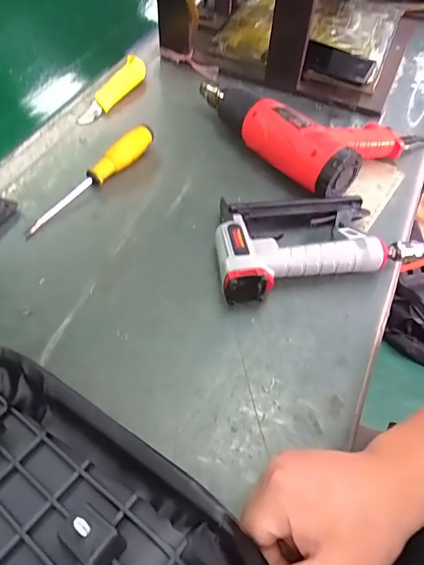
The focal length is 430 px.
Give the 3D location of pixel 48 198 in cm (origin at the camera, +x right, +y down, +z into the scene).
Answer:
(-21.4, -11.1, 55.9)

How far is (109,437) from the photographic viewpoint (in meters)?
0.298

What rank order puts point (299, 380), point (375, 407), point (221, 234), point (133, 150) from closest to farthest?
point (299, 380) < point (221, 234) < point (133, 150) < point (375, 407)

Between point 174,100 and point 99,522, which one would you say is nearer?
point 99,522

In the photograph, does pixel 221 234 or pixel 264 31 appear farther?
pixel 264 31

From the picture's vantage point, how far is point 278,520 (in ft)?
0.874

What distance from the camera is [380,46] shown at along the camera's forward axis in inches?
29.50

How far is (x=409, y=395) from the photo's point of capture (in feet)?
4.039

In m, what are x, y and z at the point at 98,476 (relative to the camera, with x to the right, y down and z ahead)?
(-0.079, 0.136, 0.299)

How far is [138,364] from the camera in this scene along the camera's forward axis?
16.60 inches

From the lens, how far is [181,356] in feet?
1.418

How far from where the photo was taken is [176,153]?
624 mm

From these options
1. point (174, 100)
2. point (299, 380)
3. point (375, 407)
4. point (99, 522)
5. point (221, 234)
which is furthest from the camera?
point (375, 407)

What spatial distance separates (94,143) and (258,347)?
38.4 centimetres

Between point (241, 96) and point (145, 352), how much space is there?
40.5 centimetres

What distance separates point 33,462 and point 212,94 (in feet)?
1.791

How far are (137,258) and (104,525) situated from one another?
0.307 meters

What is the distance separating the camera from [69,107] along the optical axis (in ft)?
2.194

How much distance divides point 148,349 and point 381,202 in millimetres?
367

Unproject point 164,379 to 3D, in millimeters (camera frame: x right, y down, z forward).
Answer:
(-46, 95, 414)

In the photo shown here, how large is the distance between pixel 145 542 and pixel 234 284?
0.783 feet

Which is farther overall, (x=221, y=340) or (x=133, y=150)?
(x=133, y=150)

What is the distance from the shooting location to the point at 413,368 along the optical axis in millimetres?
1276
